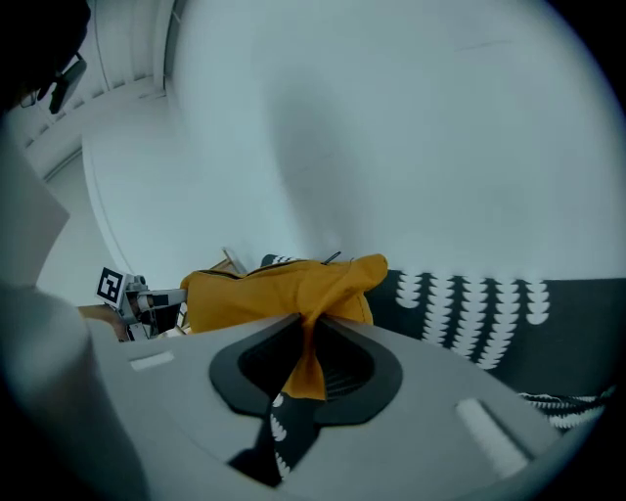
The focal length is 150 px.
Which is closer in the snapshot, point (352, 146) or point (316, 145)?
point (352, 146)

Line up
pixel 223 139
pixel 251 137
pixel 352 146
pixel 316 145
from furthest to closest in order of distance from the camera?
pixel 223 139 > pixel 251 137 > pixel 316 145 > pixel 352 146

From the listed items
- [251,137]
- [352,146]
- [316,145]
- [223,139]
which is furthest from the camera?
[223,139]

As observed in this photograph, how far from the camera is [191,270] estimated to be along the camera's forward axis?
3.653 feet

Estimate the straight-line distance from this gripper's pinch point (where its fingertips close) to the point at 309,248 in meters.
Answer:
0.436

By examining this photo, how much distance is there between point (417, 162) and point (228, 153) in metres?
0.739

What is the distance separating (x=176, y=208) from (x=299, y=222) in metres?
1.292

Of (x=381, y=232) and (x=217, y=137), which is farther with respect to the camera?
(x=217, y=137)

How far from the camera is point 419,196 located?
0.712 ft

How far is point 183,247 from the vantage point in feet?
3.503

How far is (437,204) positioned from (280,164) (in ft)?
1.334

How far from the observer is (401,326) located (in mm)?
296

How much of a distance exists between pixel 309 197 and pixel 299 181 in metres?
0.052

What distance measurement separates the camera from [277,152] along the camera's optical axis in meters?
0.381

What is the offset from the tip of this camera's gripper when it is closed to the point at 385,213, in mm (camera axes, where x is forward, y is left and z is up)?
(173, -154, 121)

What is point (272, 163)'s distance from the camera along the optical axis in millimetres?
422

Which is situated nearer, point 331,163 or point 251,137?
point 331,163

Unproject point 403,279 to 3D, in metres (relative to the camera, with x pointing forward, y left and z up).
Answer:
(0.298, -0.201, -0.072)

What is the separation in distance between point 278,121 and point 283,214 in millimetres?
305

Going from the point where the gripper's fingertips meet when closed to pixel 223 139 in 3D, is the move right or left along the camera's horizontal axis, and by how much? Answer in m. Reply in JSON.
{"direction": "left", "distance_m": 0.405}

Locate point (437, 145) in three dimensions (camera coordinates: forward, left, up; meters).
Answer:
(0.155, -0.184, 0.151)

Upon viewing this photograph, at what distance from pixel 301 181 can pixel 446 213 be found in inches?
13.47

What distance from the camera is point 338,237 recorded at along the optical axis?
1.345 ft

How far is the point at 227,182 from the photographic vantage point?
2.438 ft

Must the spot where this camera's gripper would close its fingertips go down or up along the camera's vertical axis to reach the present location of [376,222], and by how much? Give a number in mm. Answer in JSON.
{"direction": "up", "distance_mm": 107}

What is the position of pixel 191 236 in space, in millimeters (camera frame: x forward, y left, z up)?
(1109, 1093, 99)

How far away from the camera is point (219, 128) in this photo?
505 millimetres
